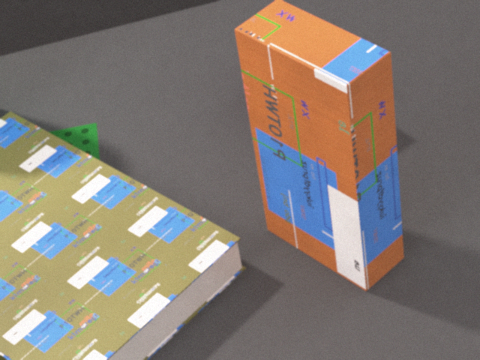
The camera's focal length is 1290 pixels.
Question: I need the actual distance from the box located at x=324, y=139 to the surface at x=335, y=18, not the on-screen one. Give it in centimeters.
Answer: I'd say 29.9 cm.

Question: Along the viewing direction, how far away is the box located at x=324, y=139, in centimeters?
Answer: 75.0 cm from the camera.

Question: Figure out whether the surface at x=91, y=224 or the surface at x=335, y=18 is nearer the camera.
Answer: The surface at x=91, y=224 is in front.

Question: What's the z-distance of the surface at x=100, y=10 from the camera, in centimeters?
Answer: Somewhere near 140.2 cm.

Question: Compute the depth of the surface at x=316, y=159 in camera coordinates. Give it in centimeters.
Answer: 76.8 cm.

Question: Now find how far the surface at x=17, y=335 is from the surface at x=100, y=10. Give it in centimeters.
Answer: Somewhere around 67.3 cm.

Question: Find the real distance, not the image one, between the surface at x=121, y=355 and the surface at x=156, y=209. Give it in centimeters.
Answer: Estimated: 11.5 cm.

